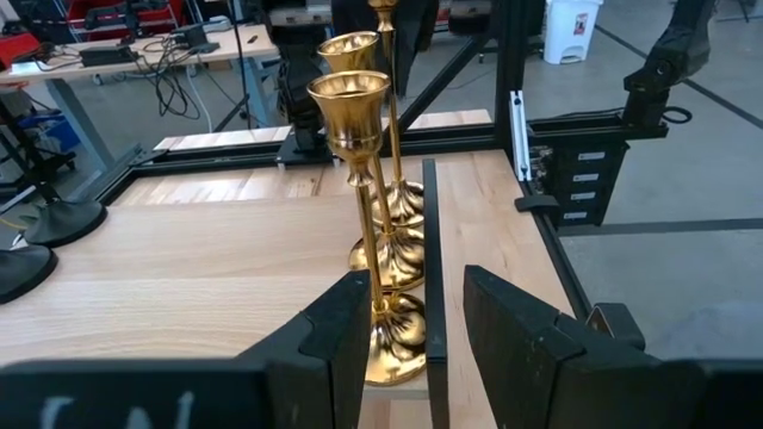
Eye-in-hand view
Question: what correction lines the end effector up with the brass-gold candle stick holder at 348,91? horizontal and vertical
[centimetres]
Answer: left by 2.4, up by 5.1

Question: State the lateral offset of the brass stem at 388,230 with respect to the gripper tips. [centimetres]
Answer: left by 0.8

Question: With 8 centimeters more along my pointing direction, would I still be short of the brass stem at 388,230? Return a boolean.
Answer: true

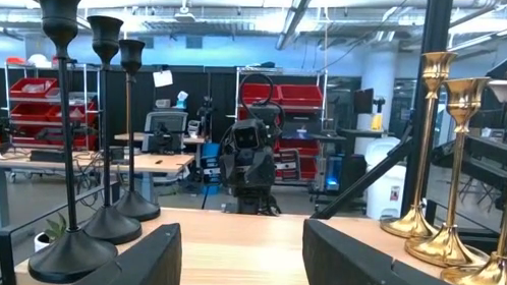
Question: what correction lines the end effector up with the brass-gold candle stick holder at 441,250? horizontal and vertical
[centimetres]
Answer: right by 19.2, down by 10.4

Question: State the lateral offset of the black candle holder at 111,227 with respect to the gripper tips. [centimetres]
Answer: left by 11.0

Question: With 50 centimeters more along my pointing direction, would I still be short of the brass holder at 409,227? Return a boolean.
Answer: false

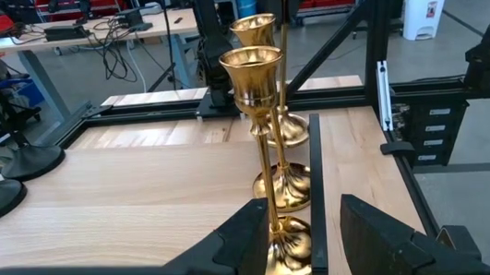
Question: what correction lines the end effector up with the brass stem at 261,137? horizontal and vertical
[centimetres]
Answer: left by 2.1, up by 0.7

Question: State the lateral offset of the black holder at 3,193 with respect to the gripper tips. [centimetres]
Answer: left by 31.1

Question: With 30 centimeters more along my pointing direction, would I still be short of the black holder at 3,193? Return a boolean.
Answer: false

